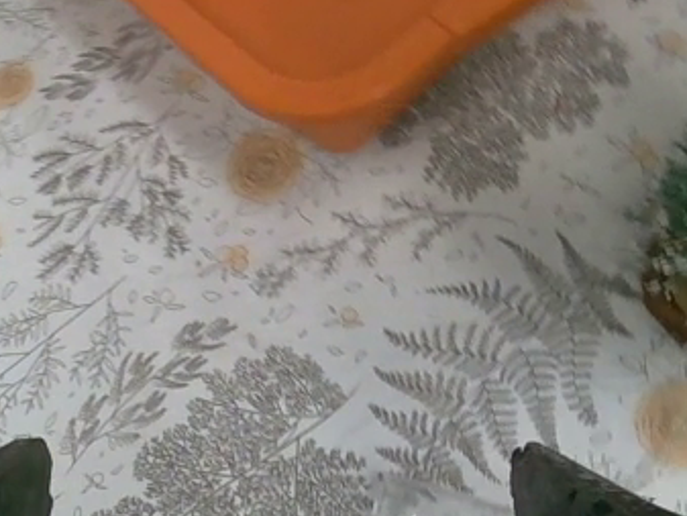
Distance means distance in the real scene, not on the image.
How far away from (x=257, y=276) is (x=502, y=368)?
0.13m

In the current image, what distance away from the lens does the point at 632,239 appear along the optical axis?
0.39m

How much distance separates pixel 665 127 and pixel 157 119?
0.26 meters

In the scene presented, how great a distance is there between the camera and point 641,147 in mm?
406

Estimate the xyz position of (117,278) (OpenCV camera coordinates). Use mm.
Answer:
(-118, 11, 409)

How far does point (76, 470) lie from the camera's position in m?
0.38

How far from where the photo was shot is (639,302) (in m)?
0.38

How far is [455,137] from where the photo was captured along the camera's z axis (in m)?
0.42

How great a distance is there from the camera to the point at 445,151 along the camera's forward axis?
1.363ft

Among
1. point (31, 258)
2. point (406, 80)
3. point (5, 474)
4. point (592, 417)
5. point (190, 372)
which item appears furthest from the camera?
point (31, 258)

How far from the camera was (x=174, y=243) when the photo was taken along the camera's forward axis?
413 mm

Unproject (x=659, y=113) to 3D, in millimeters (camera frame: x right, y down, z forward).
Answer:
(154, -70, 411)

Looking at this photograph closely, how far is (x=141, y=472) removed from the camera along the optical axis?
0.38 m

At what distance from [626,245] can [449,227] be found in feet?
0.28

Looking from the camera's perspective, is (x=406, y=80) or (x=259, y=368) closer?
(x=406, y=80)

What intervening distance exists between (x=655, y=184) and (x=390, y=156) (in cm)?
12.9

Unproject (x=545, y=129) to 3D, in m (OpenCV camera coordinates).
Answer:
(0.100, -0.063, 0.414)

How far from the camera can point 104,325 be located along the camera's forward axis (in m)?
0.40

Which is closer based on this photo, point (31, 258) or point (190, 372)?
point (190, 372)

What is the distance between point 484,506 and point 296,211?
0.17 meters

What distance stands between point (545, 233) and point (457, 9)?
5.03 inches

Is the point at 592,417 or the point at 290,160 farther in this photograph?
the point at 290,160

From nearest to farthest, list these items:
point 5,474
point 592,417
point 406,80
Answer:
point 5,474 → point 406,80 → point 592,417
